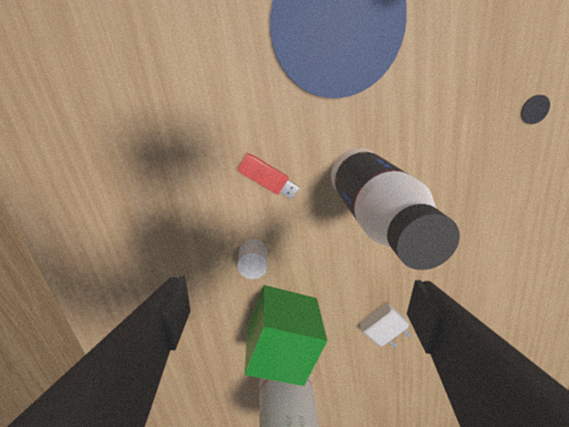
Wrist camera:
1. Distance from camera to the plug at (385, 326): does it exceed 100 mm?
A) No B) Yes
B
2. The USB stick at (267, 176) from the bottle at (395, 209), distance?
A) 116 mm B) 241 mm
A
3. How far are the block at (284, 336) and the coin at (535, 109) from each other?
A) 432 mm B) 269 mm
B
